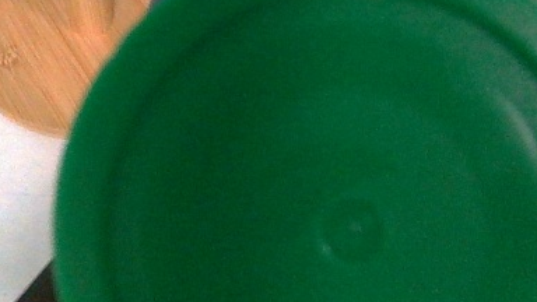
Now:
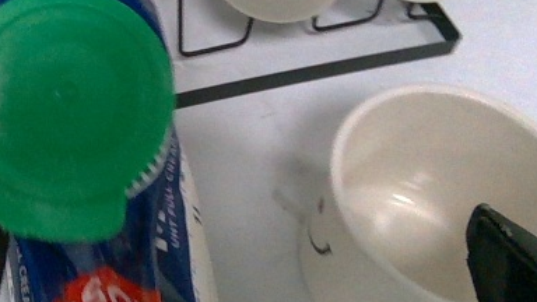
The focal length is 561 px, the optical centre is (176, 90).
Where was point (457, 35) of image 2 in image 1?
out of view
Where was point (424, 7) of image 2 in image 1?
out of view
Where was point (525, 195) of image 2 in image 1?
out of view
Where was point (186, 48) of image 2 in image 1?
hidden
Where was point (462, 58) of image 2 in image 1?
out of view
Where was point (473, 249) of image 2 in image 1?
on the gripper
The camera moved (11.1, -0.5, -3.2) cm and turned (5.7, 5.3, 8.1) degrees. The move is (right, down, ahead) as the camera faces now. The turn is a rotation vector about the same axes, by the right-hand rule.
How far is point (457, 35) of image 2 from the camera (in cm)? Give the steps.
In image 1: out of view, so can't triangulate
Estimated depth ≈ 34.7 cm
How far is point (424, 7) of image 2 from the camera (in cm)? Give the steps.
In image 1: out of view, so can't triangulate
Estimated depth ≈ 37.0 cm
